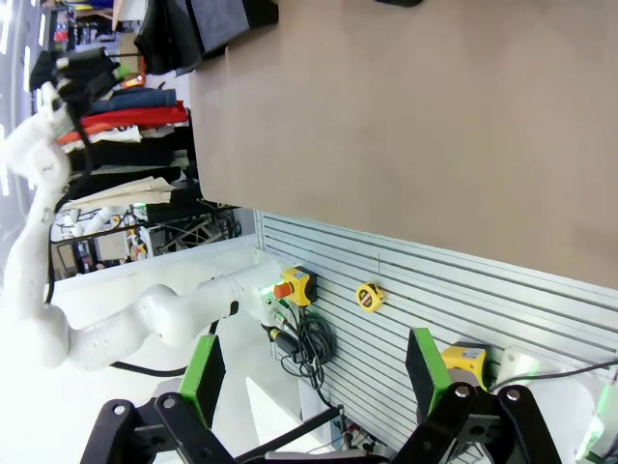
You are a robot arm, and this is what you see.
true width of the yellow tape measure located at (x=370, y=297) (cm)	6
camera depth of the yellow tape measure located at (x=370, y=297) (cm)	71
